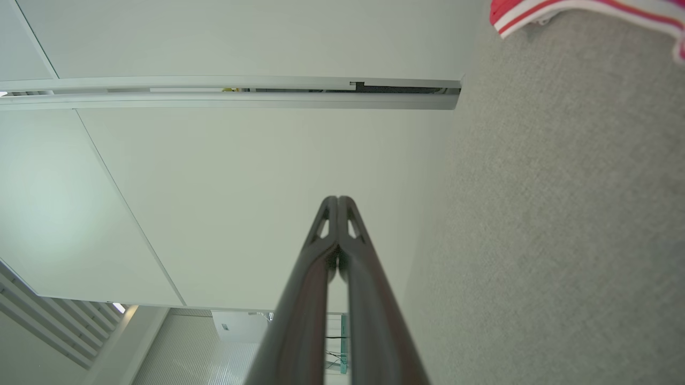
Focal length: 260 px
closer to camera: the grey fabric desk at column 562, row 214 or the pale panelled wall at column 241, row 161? The grey fabric desk.
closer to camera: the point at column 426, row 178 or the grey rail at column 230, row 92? The grey rail at column 230, row 92.
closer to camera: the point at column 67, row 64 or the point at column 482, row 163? The point at column 482, row 163.
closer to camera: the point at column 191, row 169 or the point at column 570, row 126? The point at column 570, row 126.
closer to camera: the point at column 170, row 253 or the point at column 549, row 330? The point at column 549, row 330.
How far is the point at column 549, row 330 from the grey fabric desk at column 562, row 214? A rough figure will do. 8 centimeters.
